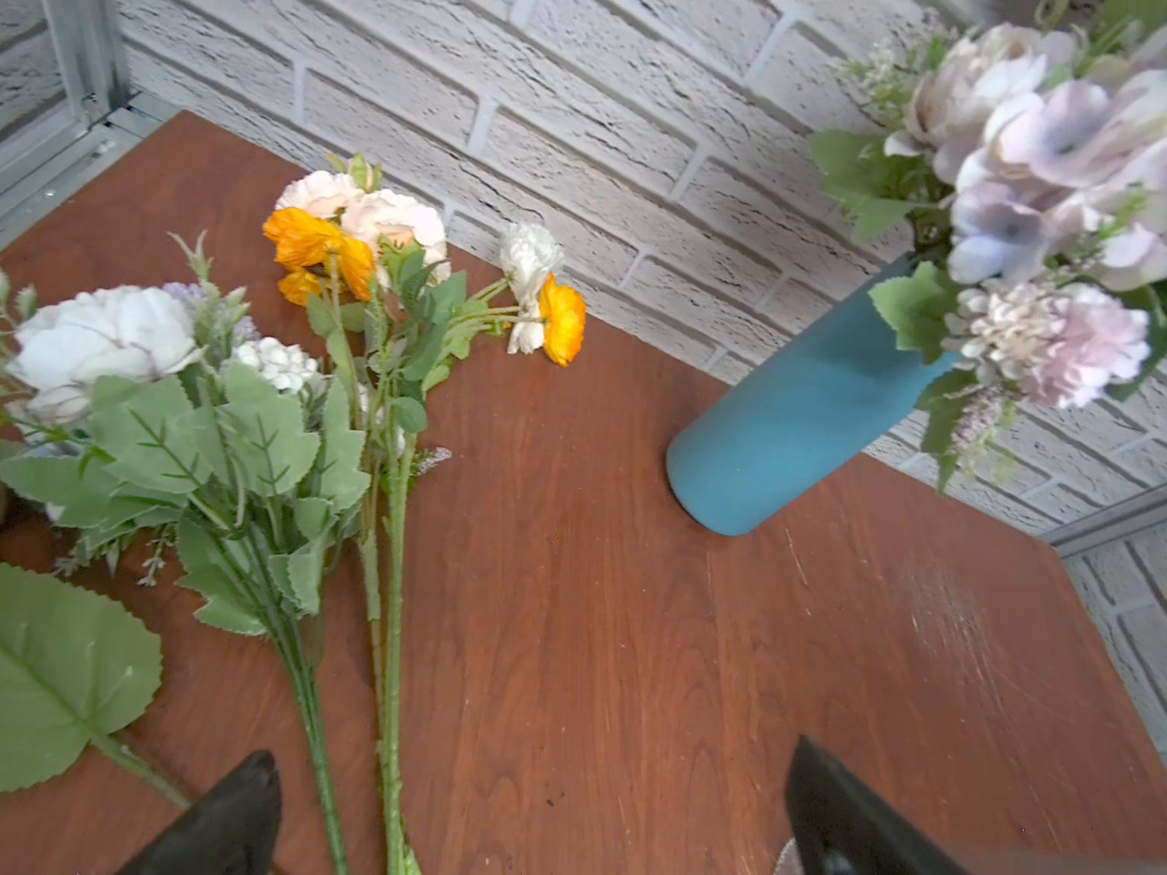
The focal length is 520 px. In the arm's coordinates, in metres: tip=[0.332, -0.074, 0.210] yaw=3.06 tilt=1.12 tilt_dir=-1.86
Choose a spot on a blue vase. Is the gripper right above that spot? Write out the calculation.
Blue vase: pixel (837, 387)
Spot straight below the gripper: (365, 835)
Error right in the image ~ 0.226 m
Error up in the image ~ 0.216 m
Image right, in the arm's axes = (cos(yaw), sin(yaw)) = (cos(3.06), sin(3.06)) = (-0.997, 0.082)
Image up, in the arm's axes = (-sin(yaw), cos(yaw)) = (-0.082, -0.997)
Move = error right * image right + error up * image up = 0.226 * (-0.997, 0.082) + 0.216 * (-0.082, -0.997) = (-0.243, -0.197) m
New position = tip + move = (0.332, -0.074) + (-0.243, -0.197) = (0.089, -0.271) m
Length of the move = sqrt((-0.243)**2 + (-0.197)**2) = 0.313 m
Lined up (within 0.02 m)? 0.313 >= 0.02, so no
